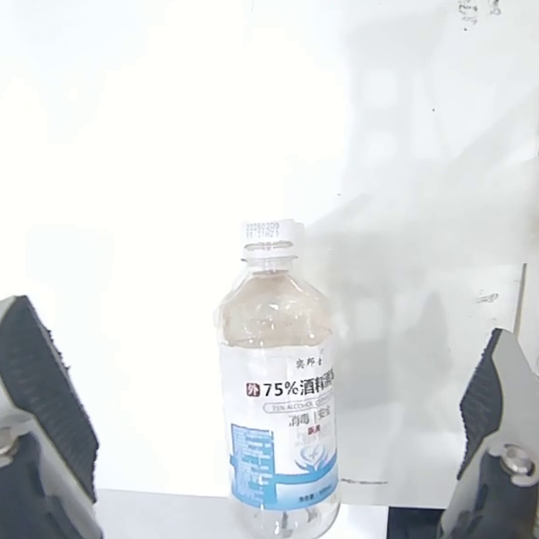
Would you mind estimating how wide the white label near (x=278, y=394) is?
2.2 in
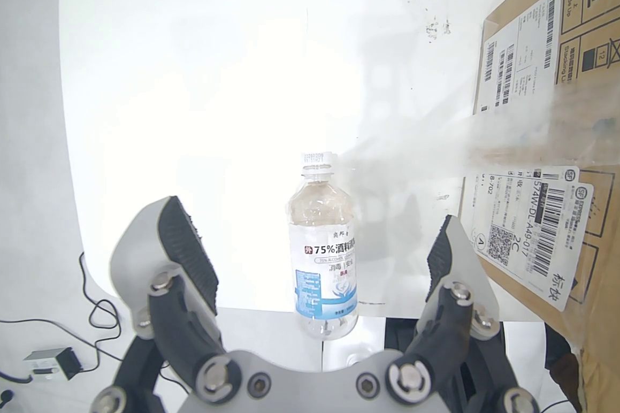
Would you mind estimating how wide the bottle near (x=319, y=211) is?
2.2 in
